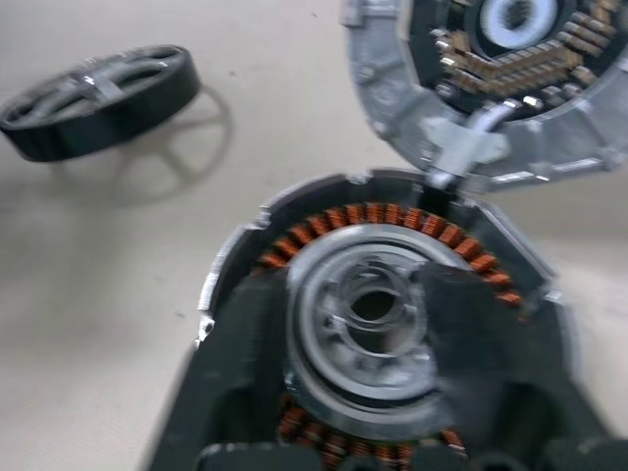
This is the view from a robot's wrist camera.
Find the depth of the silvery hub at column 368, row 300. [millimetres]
Approx. 107 mm
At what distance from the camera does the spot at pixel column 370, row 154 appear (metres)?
Approx. 0.16 m
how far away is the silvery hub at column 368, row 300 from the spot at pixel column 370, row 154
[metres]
Approx. 0.07 m
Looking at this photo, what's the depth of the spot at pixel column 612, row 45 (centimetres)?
Approx. 9 cm
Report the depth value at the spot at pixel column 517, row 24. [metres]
Approx. 0.10 m
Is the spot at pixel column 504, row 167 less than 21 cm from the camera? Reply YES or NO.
YES
